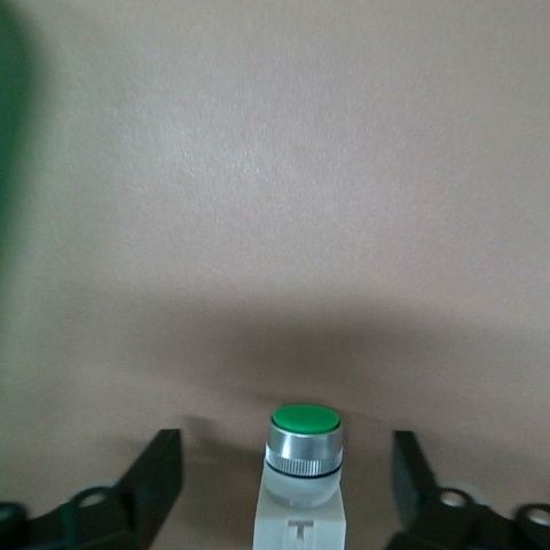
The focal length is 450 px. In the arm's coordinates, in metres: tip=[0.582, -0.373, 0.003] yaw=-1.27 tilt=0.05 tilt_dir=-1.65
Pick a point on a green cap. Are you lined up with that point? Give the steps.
Green cap: pixel (297, 418)
Going straight down, the gripper lands at: (287, 447)
Error right in the picture ≈ 0.004 m
Error up in the picture ≈ 0.014 m
Picture right, in the arm's axes = (cos(yaw), sin(yaw)) = (cos(-1.27), sin(-1.27)) = (0.296, -0.955)
Picture up, in the arm's axes = (-sin(yaw), cos(yaw)) = (0.955, 0.296)
Move = error right × picture right + error up × picture up = 0.004 × (0.296, -0.955) + 0.014 × (0.955, 0.296) = (0.015, 0.000) m
Target = tip + move = (0.582, -0.373) + (0.015, 0.000) = (0.597, -0.373) m
Length of the move = √(0.015² + 0.000²) = 0.015 m
Lined up (within 0.02 m)? 0.015 < 0.02, so yes
